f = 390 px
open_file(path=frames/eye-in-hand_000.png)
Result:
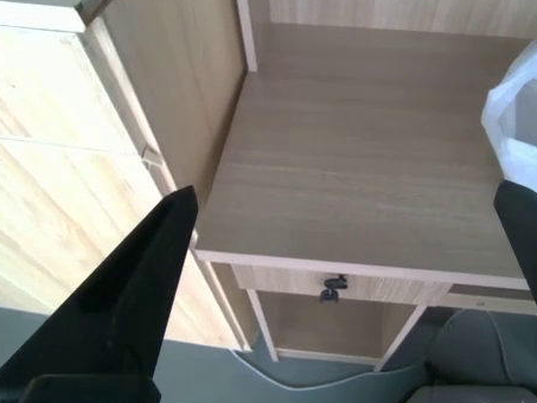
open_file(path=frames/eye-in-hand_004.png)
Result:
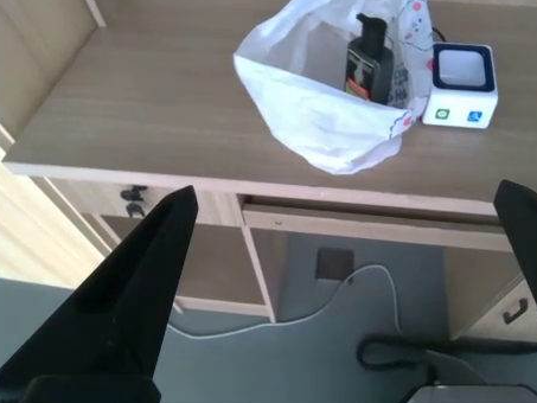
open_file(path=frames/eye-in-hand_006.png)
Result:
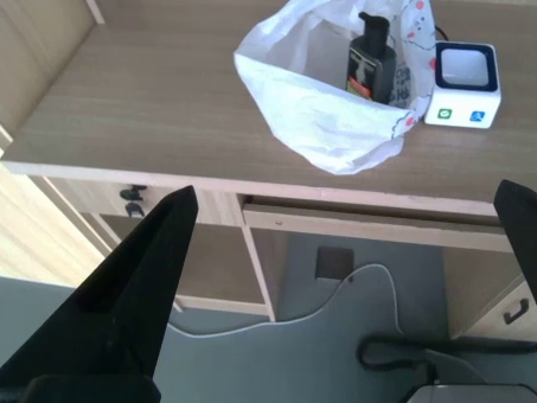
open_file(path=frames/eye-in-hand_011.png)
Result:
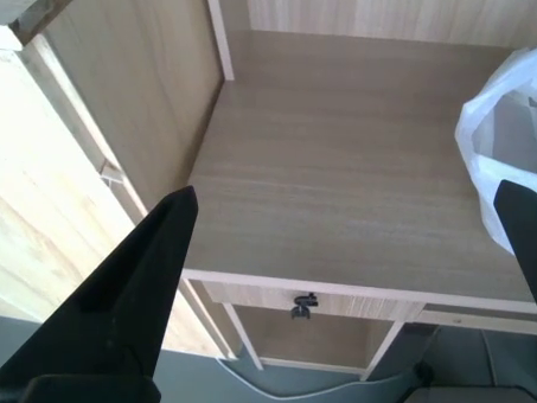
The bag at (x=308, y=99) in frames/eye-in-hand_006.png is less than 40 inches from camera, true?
Yes

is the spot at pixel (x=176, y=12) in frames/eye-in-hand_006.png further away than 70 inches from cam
No

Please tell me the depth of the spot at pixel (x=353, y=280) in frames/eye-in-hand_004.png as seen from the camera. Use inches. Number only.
45.9

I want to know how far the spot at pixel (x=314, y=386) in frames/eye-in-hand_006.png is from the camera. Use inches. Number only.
39.3

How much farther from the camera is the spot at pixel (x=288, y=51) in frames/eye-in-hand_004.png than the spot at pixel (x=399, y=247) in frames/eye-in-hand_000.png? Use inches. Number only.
6.2

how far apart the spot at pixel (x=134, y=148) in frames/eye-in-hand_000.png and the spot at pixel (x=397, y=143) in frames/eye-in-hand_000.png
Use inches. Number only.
13.4

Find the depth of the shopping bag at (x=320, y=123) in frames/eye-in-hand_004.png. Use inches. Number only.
18.7

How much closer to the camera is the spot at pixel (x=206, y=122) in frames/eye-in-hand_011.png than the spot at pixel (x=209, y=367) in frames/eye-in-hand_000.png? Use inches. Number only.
18.1

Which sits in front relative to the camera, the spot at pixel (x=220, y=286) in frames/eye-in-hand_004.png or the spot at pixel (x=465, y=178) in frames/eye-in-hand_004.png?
spot at pixel (x=465, y=178) in frames/eye-in-hand_004.png

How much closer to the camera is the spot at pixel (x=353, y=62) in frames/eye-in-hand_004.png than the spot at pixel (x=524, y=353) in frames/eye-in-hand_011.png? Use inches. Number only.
18.6

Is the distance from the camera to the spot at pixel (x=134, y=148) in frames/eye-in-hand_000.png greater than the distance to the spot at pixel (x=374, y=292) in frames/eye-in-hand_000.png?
No

